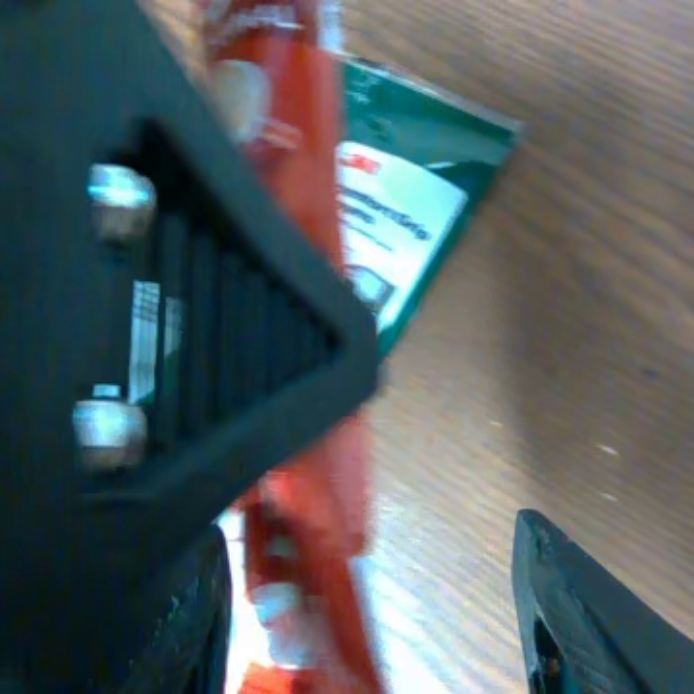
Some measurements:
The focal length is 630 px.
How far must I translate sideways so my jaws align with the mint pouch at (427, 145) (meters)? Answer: 0.03 m right
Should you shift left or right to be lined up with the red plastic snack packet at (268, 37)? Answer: left
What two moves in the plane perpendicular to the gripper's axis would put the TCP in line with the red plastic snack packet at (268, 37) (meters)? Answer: 0.01 m left, 0.07 m up
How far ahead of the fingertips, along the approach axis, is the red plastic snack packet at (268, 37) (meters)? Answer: 0.04 m
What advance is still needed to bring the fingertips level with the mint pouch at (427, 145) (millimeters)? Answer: 221 mm
